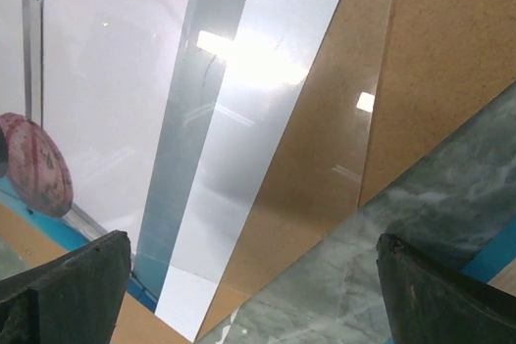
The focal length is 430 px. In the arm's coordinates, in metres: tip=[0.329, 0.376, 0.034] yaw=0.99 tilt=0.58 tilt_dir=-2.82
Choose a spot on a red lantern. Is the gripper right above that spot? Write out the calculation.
Red lantern: pixel (36, 173)
Where the gripper would land: (274, 216)
Error right in the picture ≈ -0.137 m
Error up in the picture ≈ -0.013 m (as if seen from straight overhead; perspective puts the point's pixel above the landing spot)
Picture right, in the arm's axes = (cos(yaw), sin(yaw)) = (cos(0.99), sin(0.99)) = (0.549, 0.836)
Picture up, in the arm's axes = (-sin(yaw), cos(yaw)) = (-0.836, 0.549)
Move = error right × picture right + error up × picture up = -0.137 × (0.549, 0.836) + (-0.013) × (-0.836, 0.549) = (-0.064, -0.122) m
Goal = tip + move = (0.329, 0.376) + (-0.064, -0.122) = (0.265, 0.254) m
Distance to move = √((-0.064)² + (-0.122)²) = 0.138 m
Lined up (within 0.02 m)? 0.138 ≥ 0.02, so no
